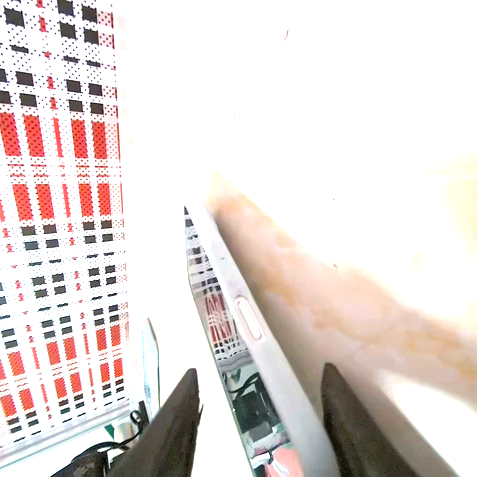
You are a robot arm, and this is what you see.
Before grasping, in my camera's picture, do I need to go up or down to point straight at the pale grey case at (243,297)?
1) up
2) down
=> 1
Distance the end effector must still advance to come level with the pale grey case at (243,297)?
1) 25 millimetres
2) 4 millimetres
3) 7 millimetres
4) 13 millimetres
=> 1
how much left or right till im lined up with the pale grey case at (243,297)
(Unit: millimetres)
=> 5 millimetres to the left
